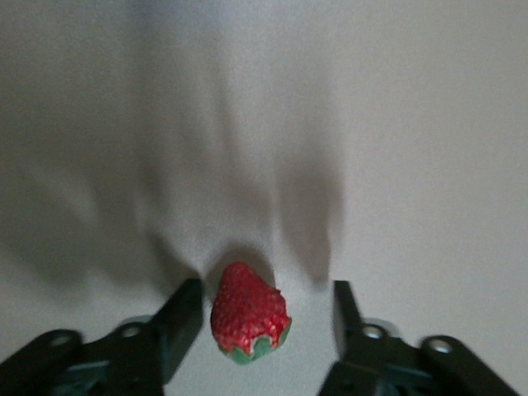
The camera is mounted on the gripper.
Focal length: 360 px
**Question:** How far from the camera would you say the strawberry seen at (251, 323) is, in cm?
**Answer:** Approximately 13.2 cm.

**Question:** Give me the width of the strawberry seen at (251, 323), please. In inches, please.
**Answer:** Approximately 1.2 in.

